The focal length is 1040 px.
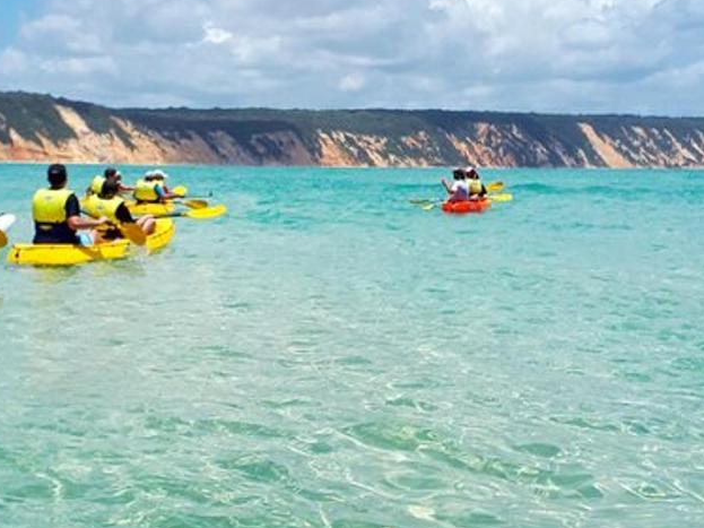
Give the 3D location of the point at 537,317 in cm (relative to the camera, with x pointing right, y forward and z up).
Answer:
(255, 1492, -74)

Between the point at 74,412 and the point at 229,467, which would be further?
the point at 74,412

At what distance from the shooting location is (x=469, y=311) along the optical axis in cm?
1525

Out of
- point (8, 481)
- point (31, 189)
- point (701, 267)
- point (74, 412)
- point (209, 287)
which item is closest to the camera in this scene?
point (8, 481)

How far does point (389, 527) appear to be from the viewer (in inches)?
249

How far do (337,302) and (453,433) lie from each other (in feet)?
24.7

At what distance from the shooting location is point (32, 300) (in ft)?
50.6

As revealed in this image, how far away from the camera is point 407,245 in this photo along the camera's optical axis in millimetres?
26496

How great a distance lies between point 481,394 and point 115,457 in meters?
3.80

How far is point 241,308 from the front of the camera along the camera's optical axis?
15.0 metres

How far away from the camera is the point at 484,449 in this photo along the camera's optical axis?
805cm

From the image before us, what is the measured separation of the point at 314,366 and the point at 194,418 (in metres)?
2.48

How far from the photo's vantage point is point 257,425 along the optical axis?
848 cm

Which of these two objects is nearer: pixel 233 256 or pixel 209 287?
pixel 209 287

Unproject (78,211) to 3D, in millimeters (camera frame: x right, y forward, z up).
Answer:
(-5474, 20475, 1041)

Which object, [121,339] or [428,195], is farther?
[428,195]

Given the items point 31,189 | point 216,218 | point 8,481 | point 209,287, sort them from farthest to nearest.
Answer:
point 31,189 > point 216,218 > point 209,287 > point 8,481

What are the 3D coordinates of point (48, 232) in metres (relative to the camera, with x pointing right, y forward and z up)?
(-5.86, 19.66, 0.61)

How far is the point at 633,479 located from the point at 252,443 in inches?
107

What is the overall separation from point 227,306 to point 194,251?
928cm

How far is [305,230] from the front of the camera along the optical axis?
108ft

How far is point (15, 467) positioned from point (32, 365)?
3668mm

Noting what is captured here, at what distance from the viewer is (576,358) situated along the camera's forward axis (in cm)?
1186
